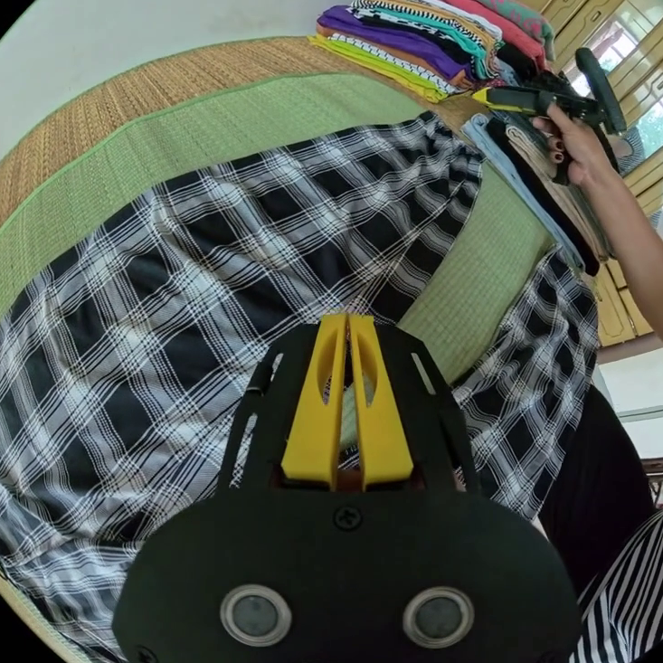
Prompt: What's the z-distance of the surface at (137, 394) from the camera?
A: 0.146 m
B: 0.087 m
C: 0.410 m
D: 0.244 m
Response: A

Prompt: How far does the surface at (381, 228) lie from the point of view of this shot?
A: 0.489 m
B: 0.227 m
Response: B

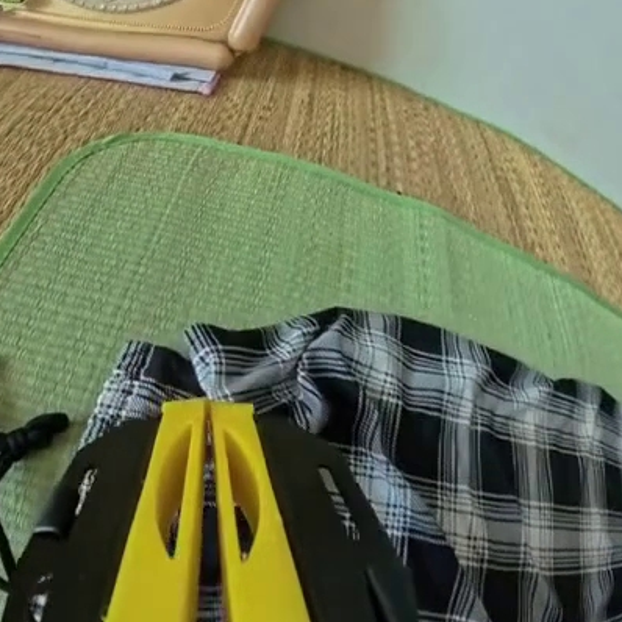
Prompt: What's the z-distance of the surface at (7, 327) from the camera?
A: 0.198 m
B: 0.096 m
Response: A

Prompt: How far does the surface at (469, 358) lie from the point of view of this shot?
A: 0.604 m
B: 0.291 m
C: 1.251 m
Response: B

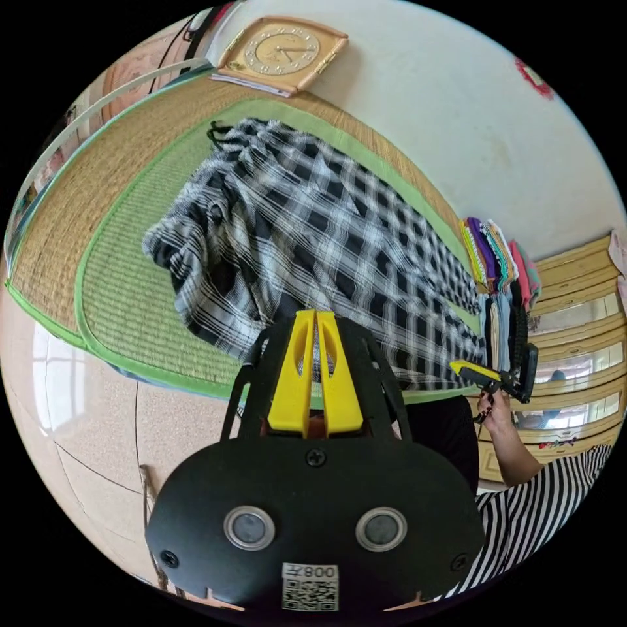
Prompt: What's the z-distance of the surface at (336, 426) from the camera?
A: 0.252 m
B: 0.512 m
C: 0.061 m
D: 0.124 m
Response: C

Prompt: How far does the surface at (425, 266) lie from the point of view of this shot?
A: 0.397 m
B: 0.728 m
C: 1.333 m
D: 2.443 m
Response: A

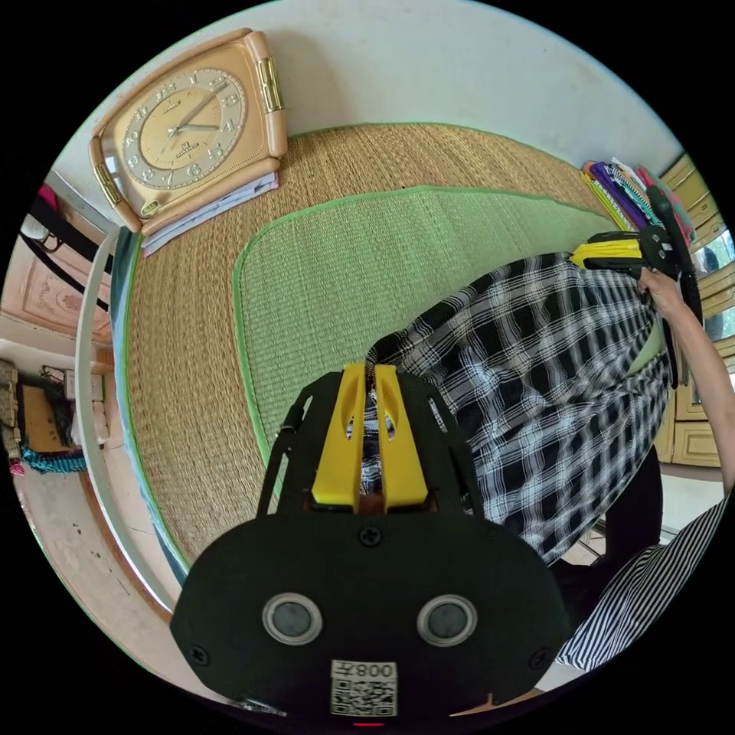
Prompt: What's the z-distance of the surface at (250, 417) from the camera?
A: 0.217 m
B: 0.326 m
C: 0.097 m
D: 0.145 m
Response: A

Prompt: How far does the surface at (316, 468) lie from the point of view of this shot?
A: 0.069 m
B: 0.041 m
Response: A

